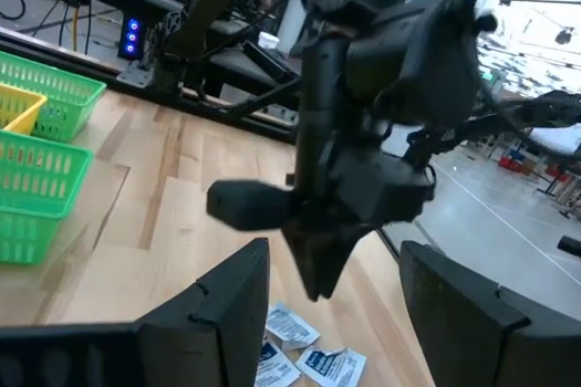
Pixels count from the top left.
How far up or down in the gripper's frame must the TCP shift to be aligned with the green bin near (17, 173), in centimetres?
The up/down offset of the green bin near (17, 173) from the tool axis, in the gripper's own frame, is 3.7 cm down.
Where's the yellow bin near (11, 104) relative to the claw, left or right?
Confirmed: left.
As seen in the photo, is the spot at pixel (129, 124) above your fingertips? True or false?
True.
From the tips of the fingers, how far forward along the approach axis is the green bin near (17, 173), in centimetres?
It's 20.6 cm.
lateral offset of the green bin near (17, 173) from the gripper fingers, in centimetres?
26.9 cm to the left or so.
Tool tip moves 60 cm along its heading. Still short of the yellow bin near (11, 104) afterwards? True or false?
False.
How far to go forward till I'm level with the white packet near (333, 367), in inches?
Still 5.1 in.
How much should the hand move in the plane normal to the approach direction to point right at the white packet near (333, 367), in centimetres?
Go 1.2 cm to the right and 18.1 cm down.
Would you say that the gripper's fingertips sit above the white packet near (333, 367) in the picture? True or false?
True.
